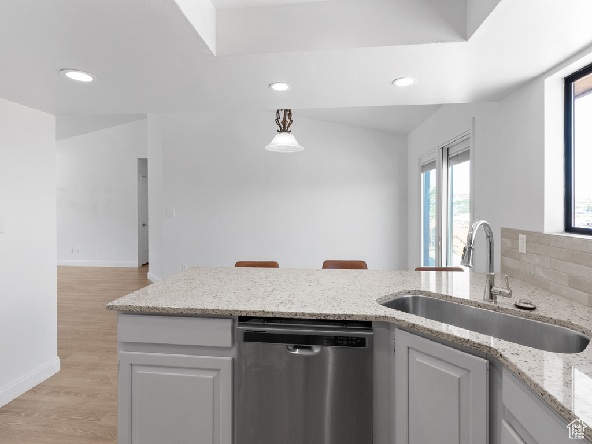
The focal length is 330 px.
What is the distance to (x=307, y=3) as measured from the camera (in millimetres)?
1620

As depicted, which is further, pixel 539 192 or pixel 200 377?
pixel 539 192

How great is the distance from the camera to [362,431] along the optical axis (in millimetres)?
1386

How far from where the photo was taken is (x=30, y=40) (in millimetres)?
1436

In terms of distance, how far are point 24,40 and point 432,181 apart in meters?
3.90

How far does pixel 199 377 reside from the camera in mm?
1453

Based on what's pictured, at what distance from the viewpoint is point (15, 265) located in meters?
2.34

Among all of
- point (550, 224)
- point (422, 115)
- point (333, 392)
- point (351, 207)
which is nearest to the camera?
point (333, 392)

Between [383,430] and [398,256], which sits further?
[398,256]

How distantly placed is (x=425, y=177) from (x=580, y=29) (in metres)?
3.07

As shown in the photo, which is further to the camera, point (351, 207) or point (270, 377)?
point (351, 207)

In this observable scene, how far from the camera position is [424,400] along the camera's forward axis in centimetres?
125

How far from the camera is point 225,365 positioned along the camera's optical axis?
4.74ft

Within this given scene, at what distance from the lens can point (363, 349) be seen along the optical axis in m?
1.38

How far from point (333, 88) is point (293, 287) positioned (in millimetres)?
1243

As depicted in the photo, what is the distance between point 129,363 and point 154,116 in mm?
4988

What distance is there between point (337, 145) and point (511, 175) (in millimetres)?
3167

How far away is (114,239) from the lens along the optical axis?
7359 mm

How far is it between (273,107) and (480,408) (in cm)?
218

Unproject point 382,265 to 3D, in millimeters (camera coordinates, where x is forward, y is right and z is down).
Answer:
(5090, 1332, 673)

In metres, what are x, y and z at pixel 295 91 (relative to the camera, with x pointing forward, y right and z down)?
(2.12, 0.00, -0.84)

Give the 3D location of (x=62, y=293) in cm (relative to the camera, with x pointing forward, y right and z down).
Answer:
(511, -362, 110)

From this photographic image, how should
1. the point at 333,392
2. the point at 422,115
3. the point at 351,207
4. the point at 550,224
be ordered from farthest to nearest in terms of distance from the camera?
the point at 351,207 > the point at 422,115 > the point at 550,224 > the point at 333,392
